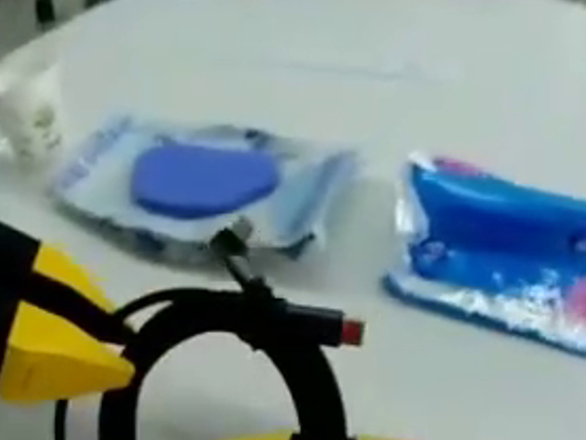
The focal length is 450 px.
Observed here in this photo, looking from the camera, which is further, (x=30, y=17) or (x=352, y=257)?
(x=30, y=17)

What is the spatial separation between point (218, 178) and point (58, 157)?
173mm

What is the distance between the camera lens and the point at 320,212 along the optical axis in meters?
0.232

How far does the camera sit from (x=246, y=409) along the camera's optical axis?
0.600 ft

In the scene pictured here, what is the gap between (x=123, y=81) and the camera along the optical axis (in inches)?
18.62

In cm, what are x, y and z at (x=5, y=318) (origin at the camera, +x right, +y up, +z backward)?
(-8.4, -2.7, -10.9)

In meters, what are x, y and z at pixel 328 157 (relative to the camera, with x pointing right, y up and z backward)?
(0.024, 0.042, -0.299)

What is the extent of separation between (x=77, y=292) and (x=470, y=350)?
0.565ft

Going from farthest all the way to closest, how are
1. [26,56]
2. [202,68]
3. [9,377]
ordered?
[26,56] > [202,68] > [9,377]

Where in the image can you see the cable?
(204, 354)

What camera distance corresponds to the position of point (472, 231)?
228 millimetres

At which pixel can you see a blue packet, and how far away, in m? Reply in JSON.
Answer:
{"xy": [510, 248], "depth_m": 0.222}

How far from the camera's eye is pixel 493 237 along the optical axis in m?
0.225

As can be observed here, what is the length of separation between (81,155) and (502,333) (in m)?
0.309

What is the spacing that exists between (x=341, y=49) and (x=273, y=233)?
327mm

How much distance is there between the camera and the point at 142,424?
0.178 metres

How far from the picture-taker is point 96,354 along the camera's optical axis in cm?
12.8

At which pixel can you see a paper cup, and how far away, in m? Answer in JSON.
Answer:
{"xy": [30, 111], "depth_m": 0.309}

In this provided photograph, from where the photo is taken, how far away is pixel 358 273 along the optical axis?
23.7 cm
